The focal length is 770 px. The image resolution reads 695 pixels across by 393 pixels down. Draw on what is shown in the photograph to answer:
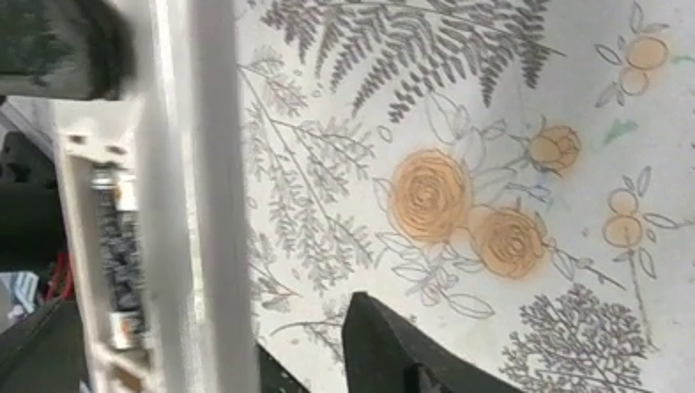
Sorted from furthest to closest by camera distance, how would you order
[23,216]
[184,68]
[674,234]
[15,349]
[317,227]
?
1. [23,216]
2. [317,227]
3. [674,234]
4. [184,68]
5. [15,349]

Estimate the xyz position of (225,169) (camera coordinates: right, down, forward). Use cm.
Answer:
(-2.3, -0.5, 13.9)

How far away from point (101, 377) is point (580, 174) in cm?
19.4

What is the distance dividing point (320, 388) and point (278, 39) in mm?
175

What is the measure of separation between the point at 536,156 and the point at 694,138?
5.3cm

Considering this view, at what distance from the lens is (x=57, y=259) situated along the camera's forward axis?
50.3 cm

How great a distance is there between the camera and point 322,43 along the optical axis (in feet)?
1.222

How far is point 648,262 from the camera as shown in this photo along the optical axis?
0.913 feet

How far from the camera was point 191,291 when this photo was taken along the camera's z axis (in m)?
0.143

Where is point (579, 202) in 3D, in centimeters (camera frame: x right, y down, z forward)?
(8.1, 0.3, 29.4)

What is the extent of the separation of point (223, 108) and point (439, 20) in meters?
0.212

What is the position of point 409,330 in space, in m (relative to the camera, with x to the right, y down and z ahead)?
(0.009, 0.021, 0.124)

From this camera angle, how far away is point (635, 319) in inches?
11.04

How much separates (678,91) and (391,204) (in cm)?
12.0

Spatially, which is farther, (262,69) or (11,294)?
(11,294)

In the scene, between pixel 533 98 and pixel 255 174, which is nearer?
pixel 533 98

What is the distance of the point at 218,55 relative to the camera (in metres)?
0.134

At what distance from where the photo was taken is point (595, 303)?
0.289 metres

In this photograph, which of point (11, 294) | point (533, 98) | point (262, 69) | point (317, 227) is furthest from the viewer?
point (11, 294)

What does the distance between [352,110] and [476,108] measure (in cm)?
6.3

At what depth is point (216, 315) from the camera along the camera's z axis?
146mm

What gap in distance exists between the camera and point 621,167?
0.285 m
